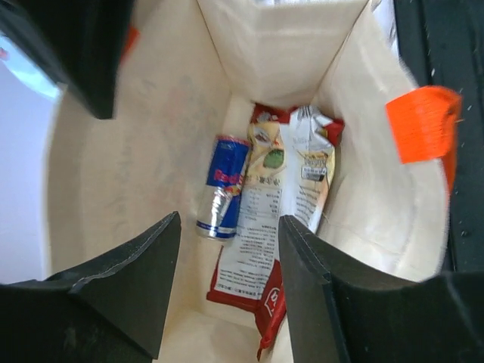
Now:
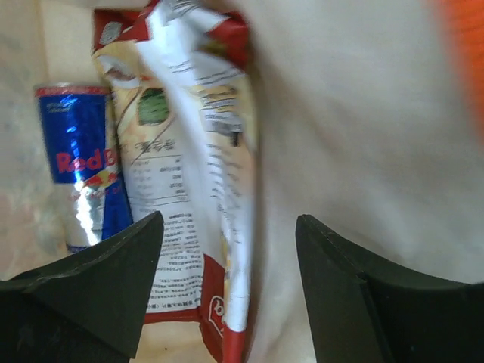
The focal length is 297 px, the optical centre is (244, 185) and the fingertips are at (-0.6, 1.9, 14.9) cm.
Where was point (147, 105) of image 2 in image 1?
[270, 157]
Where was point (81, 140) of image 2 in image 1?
[229, 166]
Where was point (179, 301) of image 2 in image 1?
[247, 290]
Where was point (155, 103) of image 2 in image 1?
[276, 157]
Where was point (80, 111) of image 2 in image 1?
[234, 151]
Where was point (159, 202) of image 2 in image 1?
[259, 214]
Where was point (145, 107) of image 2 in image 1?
[269, 158]
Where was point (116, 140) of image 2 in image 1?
[245, 172]
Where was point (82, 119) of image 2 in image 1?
[234, 155]
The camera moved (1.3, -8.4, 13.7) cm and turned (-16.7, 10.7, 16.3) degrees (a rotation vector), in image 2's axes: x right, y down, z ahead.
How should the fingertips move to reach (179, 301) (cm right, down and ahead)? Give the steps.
Match in image 1: (247, 290)
Lens distortion: small
Corrected for the turn = (247, 290) rotated by (16.7, -10.7, -16.3) degrees = (209, 204)
Shift in y = 204 - 301 = -97 px
Pixels from centre = 204 - 185 = 19 px
Depth = (focal length · move down - pixels from centre · move ahead) / shift = (297 · (-8.4) - 19 · 13.7) / (-97) = (-2494.8 - 260.3) / (-97) = -2755.1 / (-97) = 28.4 cm
Right of the camera = (x - centre x) · depth / focal length = (179 - 244) · 28.4 / 297 = -6.2 cm
Down from the camera = (y - centre y) · depth / focal length = (301 - 185) · 28.4 / 297 = 11.1 cm
From the fingertips = (right, down, depth) - fingertips = (-6.2, 11.1, 28.4) - (-0.6, 1.9, 14.9) = (-5.6, 9.2, 13.5) cm
Between the fingers? no
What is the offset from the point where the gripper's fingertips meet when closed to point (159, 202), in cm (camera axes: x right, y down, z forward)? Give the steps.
Match in image 1: (259, 214)
Lens distortion: small
Corrected for the turn = (259, 214) rotated by (16.7, -10.7, -16.3) degrees = (199, 130)
Shift in y = 130 - 202 = -72 px
Pixels from centre = 130 - 185 = -55 px
Depth = (focal length · move down - pixels from centre · move ahead) / shift = (297 · (-8.4) - (-55) · 13.7) / (-72) = (-2494.8 - (-753.5)) / (-72) = -1741.3 / (-72) = 24.2 cm
Right of the camera = (x - centre x) · depth / focal length = (159 - 244) · 24.2 / 297 = -6.9 cm
Down from the camera = (y - centre y) · depth / focal length = (202 - 185) · 24.2 / 297 = 1.4 cm
From the fingertips = (right, down, depth) - fingertips = (-6.9, 1.4, 24.2) - (-0.6, 1.9, 14.9) = (-6.3, -0.5, 9.3) cm
Between the fingers? no
